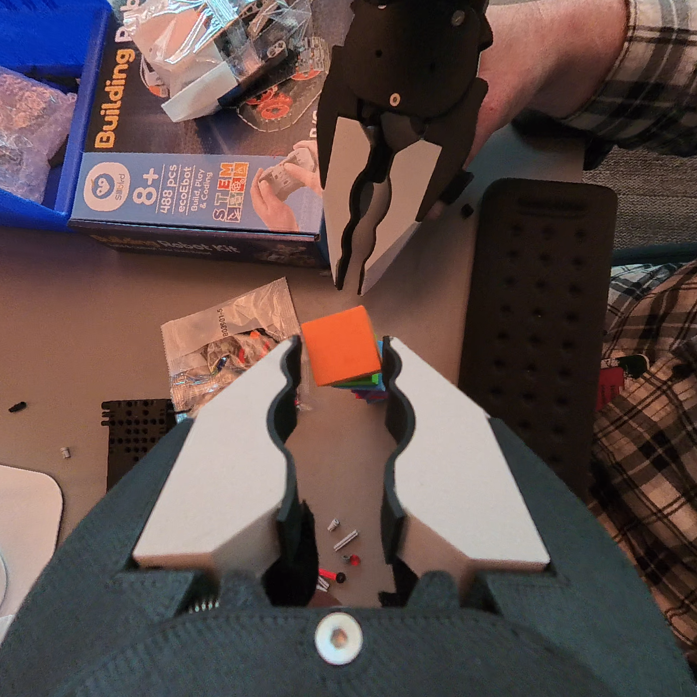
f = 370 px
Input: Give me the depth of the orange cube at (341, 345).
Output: 14.3 cm.
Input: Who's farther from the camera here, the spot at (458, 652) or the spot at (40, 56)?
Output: The spot at (40, 56).
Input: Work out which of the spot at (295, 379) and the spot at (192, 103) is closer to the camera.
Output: The spot at (295, 379).
